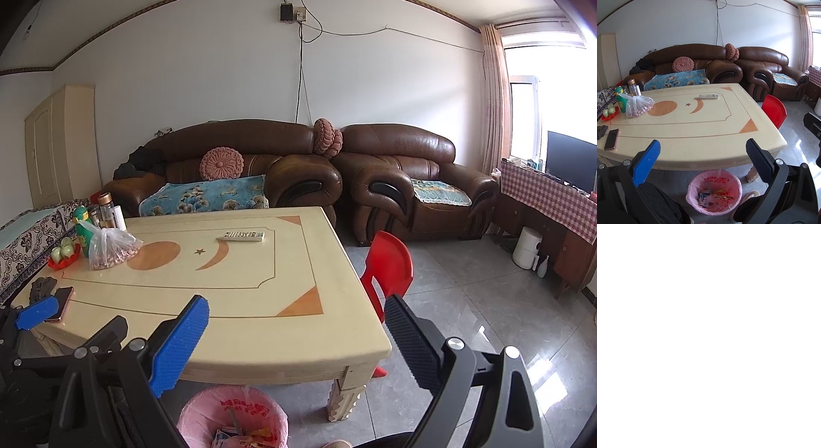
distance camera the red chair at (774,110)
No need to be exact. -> ~671 millimetres
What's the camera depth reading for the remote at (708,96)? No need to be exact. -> ~745 millimetres
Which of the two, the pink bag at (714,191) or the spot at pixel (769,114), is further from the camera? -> the spot at pixel (769,114)
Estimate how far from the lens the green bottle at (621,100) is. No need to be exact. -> ~575 millimetres
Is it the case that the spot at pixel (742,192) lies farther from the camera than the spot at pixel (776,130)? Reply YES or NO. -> YES
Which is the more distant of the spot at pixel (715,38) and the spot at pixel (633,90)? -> the spot at pixel (715,38)
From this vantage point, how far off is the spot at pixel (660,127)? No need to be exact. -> ~500 millimetres
